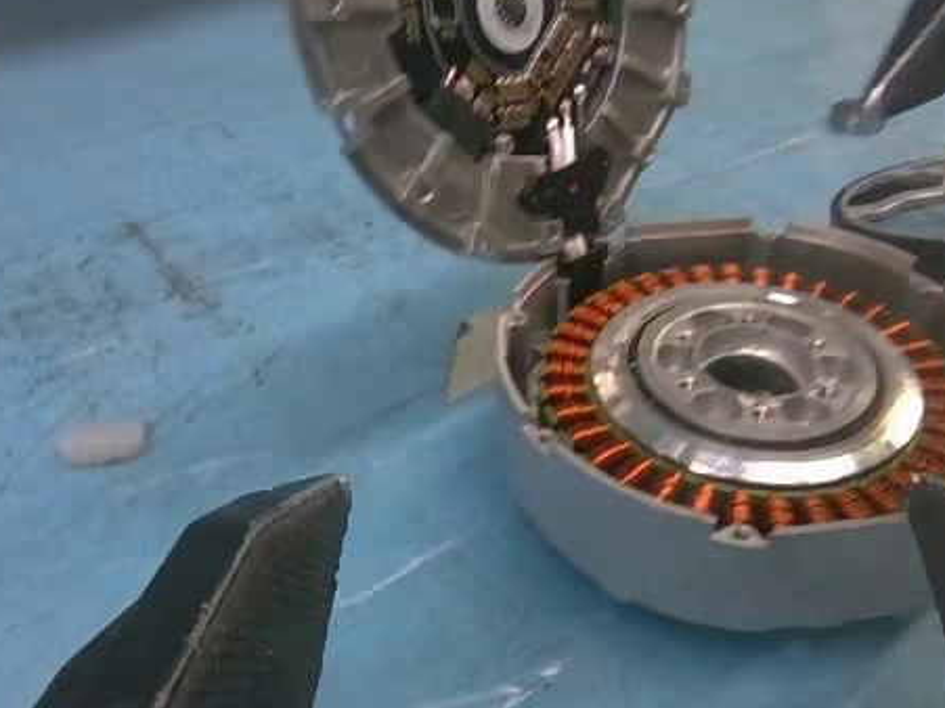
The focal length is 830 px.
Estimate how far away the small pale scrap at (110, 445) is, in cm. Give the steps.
Actual size ≈ 1.8 cm
Edges: (57, 445), (145, 445)
Size in pixels = 145 − 57 = 88 px
Depth = focal length × actual size / size in pixels = 830 × 1.8 / 88 = 17.0 cm
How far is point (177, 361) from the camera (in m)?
0.192
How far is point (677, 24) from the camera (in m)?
0.171
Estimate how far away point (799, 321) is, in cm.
15.9
